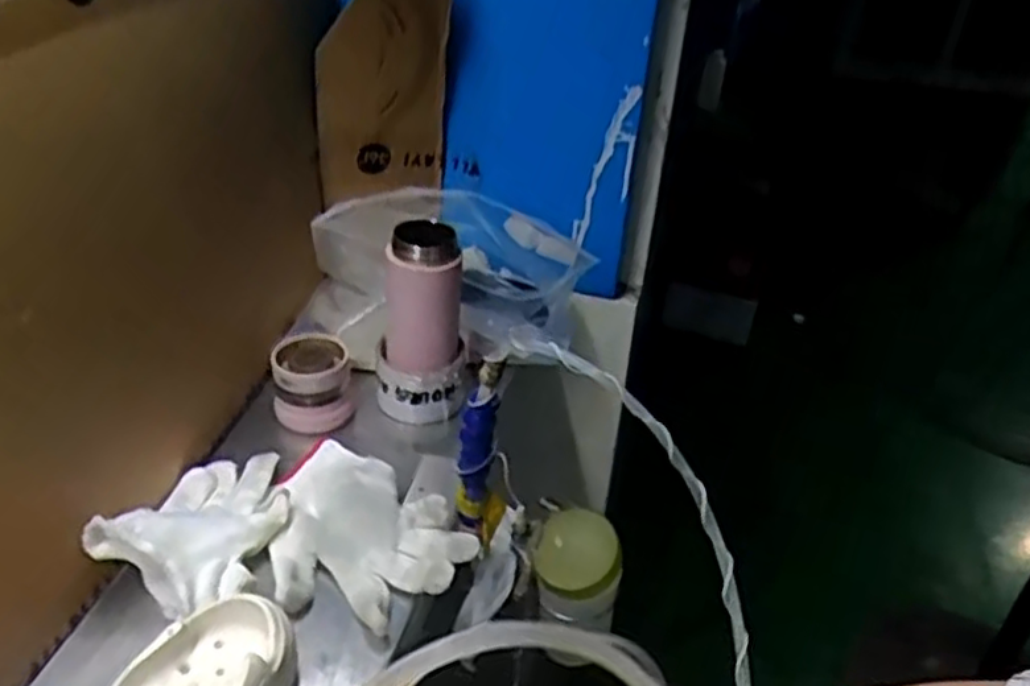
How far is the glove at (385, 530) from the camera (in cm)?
66.1
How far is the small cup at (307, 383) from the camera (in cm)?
78.5
